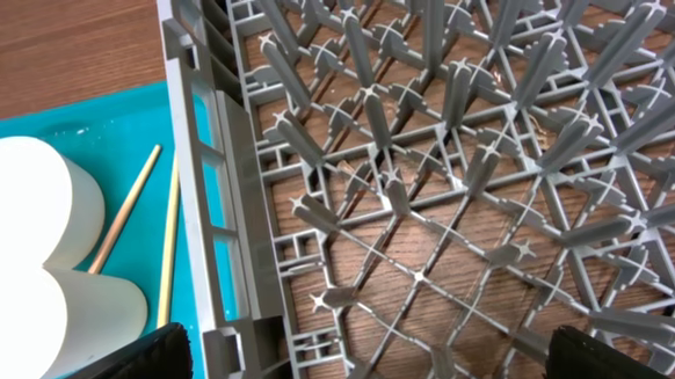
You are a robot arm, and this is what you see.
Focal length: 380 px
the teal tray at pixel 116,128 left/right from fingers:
23.2 centimeters to the left
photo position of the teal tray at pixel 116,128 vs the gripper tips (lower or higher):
higher
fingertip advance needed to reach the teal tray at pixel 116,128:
26.7 centimeters
